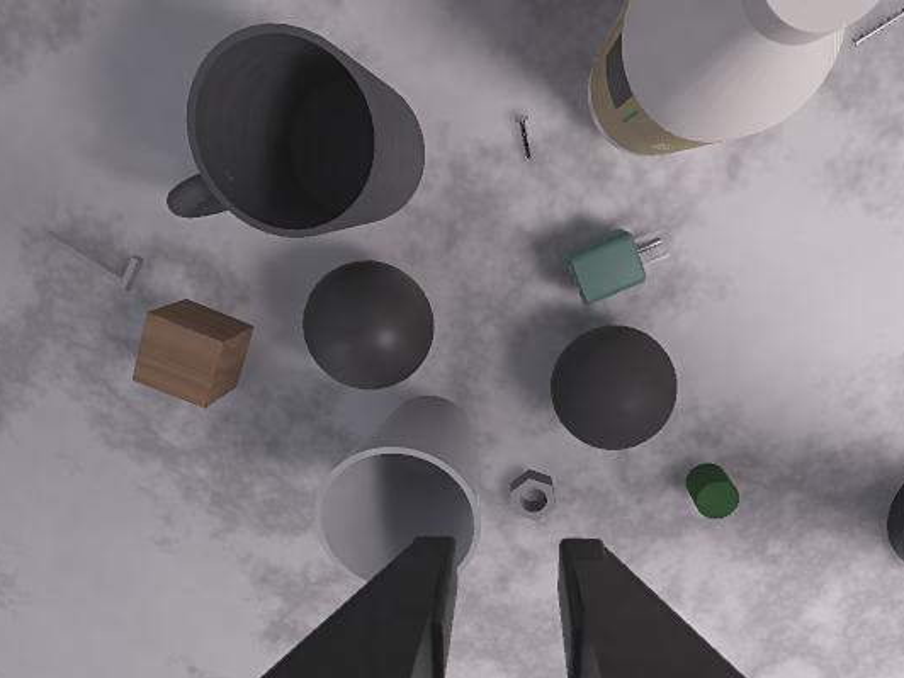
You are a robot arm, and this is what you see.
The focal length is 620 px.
Query: The bottle at (711, 68): still ahead of the fingertips after they advance 14 centimeters in the direction they face? Yes or no?
Result: No
Query: The bolt at (524, 133): still ahead of the fingertips after they advance 54 centimeters in the direction they face? Yes or no?
Result: No
Query: The nut at (532, 507): still ahead of the fingertips after they advance 17 centimeters in the direction they face? Yes or no?
Result: Yes
Query: The charger at (610, 264): still ahead of the fingertips after they advance 12 centimeters in the direction they face? Yes or no?
Result: Yes
Query: The mug at (296, 136): still ahead of the fingertips after they advance 20 centimeters in the direction they face? Yes or no?
Result: Yes
Query: The ball at (614, 388): still ahead of the fingertips after they advance 9 centimeters in the direction they face? Yes or no?
Result: Yes
